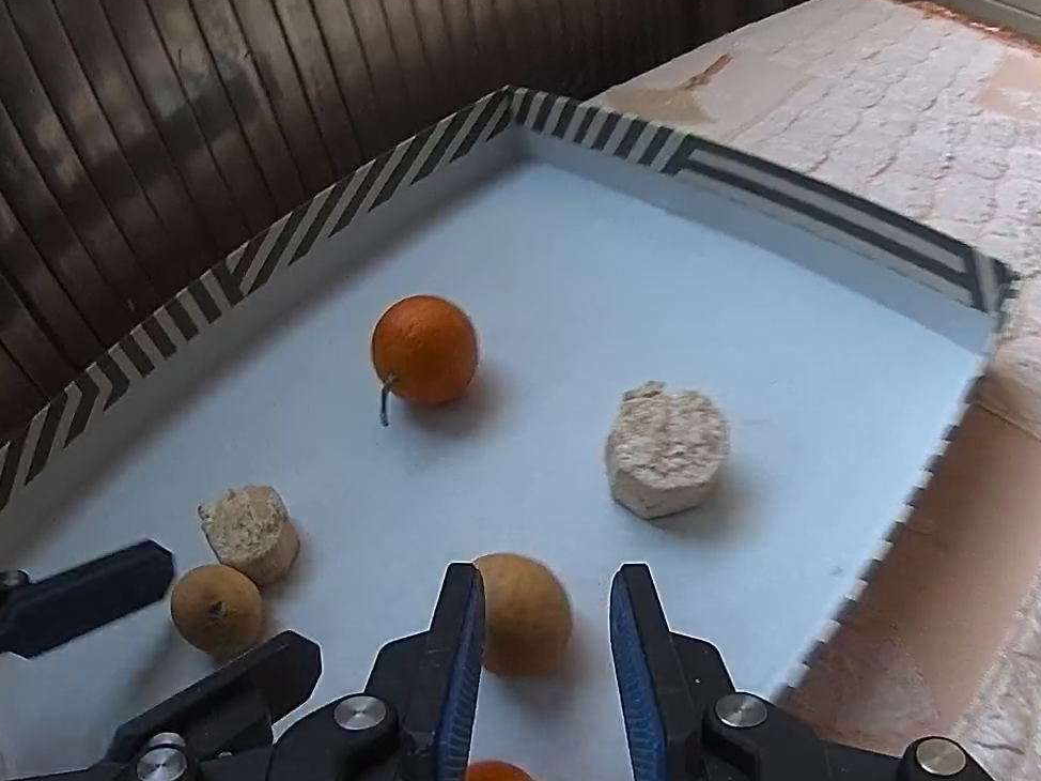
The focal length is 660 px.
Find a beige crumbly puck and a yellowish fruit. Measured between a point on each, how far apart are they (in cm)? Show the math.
Beige crumbly puck: at (669, 444), depth ≈ 15.6 cm
Yellowish fruit: at (527, 608), depth ≈ 13.0 cm
Gap across the image ≈ 4.7 cm
Depth gap = 15.6 − 13.0 = 2.6 cm
Total distance = √(gap across the image² + depth gap²) = √(4.7² + 2.6²) = 5.4 cm
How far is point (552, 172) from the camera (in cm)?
27.6
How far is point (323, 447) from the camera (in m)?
0.200
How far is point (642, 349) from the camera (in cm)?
20.3
